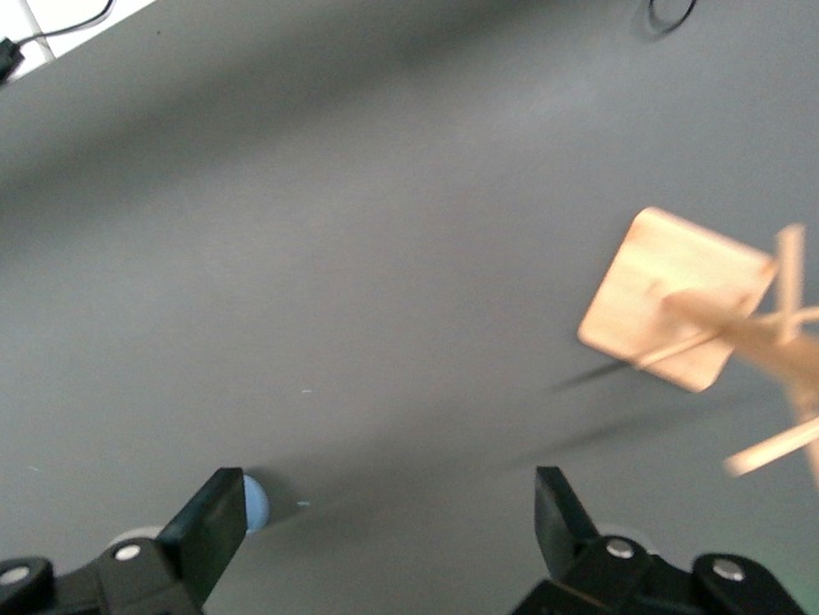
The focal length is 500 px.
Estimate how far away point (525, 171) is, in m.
0.56
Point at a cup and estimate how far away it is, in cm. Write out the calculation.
Pixel: (256, 501)
Endpoints: (255, 479), (258, 530)
Size in the image = sqrt((258 - 255)^2 + (530 - 479)^2) = 51 px
Real size ≈ 6.9 cm
Distance = focal length * real size / size in the image = 500 * 6.9 / 51 = 67.6 cm
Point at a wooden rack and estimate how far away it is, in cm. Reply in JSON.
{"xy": [718, 320], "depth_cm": 42.5}
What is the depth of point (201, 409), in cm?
66.3
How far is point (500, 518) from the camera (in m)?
0.63
